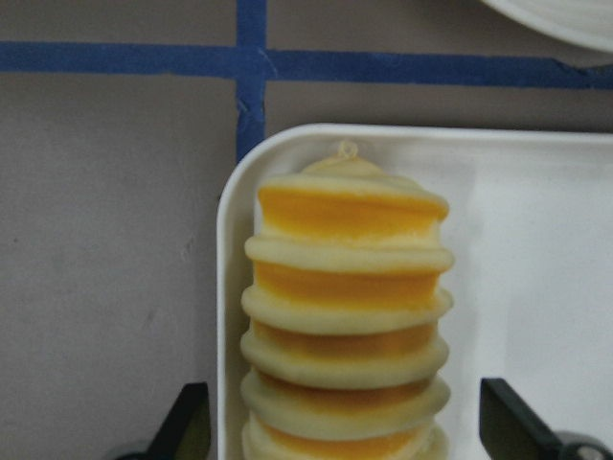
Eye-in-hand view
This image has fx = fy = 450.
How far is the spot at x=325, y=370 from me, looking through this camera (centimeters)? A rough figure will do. It's 13 cm away.
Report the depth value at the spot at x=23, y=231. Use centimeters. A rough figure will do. 16 cm, roughly.
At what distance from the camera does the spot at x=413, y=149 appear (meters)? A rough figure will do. Close to 0.15 m.
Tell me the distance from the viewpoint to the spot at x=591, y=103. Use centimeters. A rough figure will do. Close to 15 cm.
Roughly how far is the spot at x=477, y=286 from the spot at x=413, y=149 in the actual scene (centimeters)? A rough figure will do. That's roughly 6 cm.
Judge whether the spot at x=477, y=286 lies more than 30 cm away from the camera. No.
